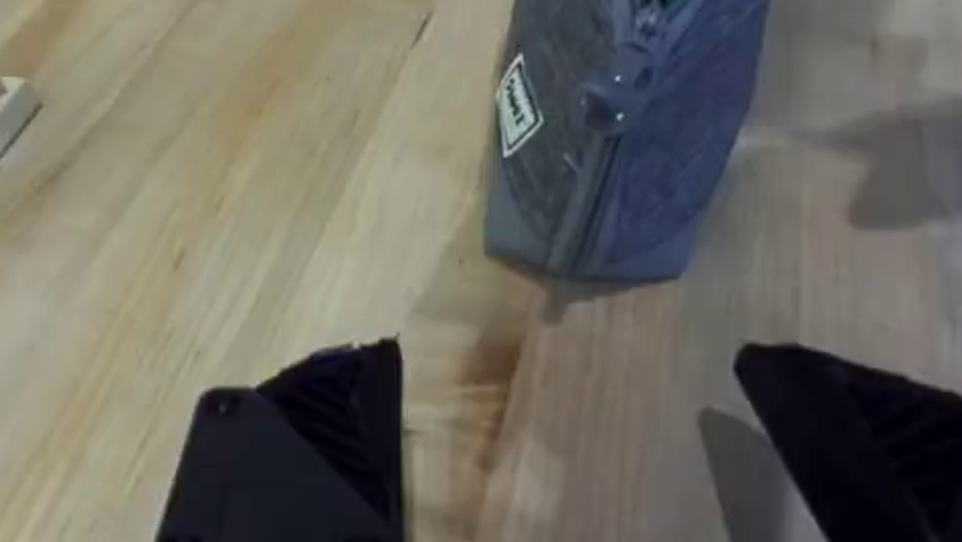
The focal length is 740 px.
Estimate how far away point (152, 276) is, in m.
0.30
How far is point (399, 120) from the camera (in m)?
0.34
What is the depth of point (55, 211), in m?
0.33
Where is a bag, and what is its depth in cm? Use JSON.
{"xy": [627, 81], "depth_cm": 21.1}
